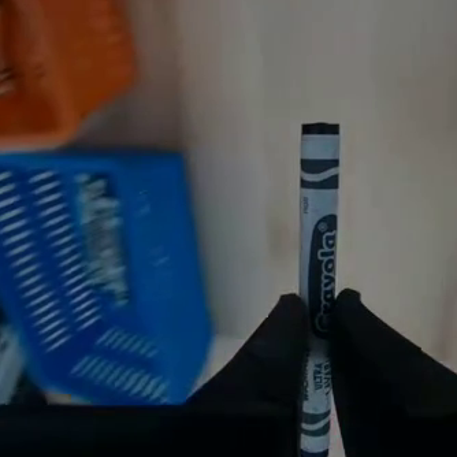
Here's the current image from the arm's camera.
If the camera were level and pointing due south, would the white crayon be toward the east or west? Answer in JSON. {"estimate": "west"}
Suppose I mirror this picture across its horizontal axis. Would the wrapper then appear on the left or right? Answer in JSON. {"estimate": "right"}
